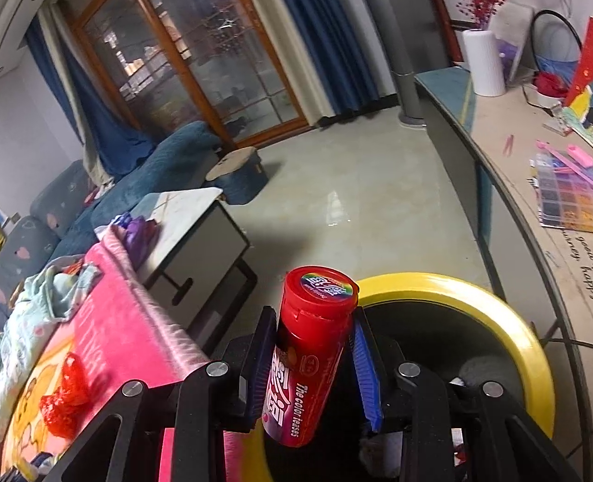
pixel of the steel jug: not visible
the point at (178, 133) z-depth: 201.7 cm
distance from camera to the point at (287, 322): 10.8 cm
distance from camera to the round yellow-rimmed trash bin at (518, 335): 16.6 cm
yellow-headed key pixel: yellow-headed key not visible
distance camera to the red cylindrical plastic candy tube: 10.4 cm
